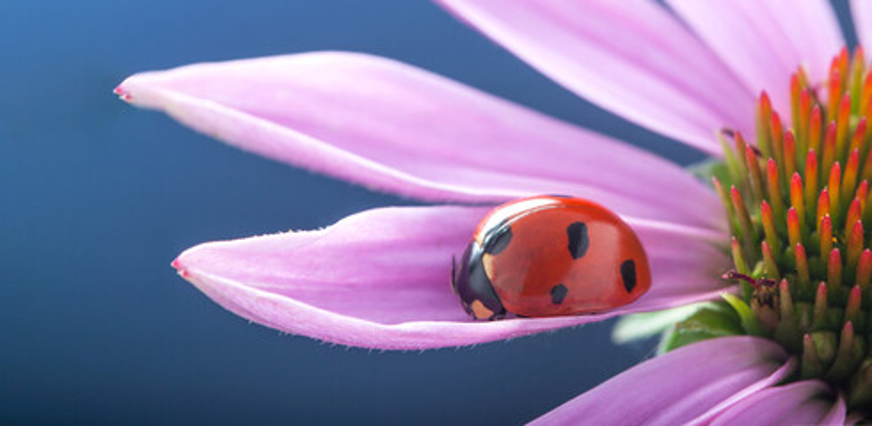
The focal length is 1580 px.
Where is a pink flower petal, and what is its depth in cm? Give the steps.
Location: (416, 134)
Opposite edges: (128, 80), (714, 197)
Size in pixels = sqrt((714 - 128)^2 + (197 - 80)^2) = 598 px
Physical size ≈ 2.3 cm
Distance = focal length * physical size / size in pixels = 1580 * 2.3 / 598 = 6.1 cm
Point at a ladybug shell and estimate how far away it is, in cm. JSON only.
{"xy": [560, 258], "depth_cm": 5.5}
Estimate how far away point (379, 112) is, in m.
0.060
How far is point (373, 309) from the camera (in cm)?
5.5
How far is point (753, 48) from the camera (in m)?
0.071
